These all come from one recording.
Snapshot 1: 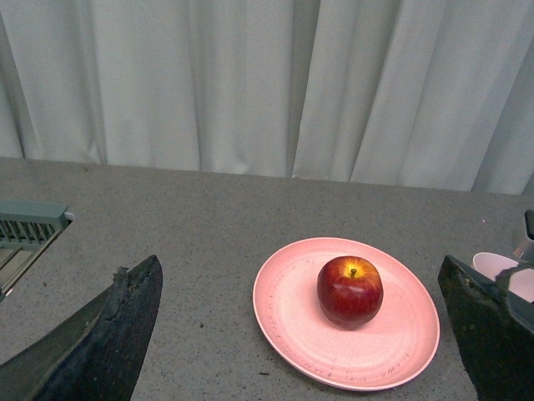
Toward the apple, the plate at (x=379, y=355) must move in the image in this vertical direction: up.
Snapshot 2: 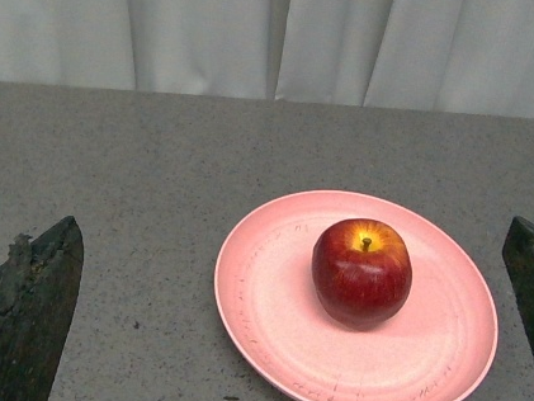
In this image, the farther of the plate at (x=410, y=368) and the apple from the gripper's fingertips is the plate.
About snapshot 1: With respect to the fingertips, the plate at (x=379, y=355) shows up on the right side of the frame.
